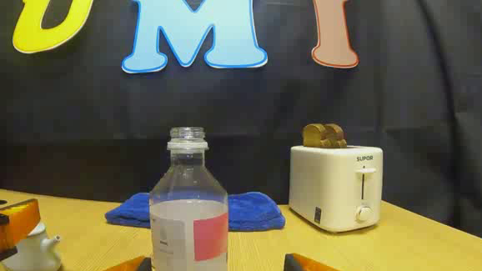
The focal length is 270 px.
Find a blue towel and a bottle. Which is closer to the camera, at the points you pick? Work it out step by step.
Blue towel: at (256, 215), depth ≈ 49.5 cm
Bottle: at (189, 196), depth ≈ 17.1 cm
Comparison: 17.1 < 49.5
Closer to the camera: bottle
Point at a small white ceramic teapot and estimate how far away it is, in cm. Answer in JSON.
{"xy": [33, 265], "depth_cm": 22.3}
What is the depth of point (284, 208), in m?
0.591
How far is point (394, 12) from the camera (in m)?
0.563
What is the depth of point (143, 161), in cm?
61.6
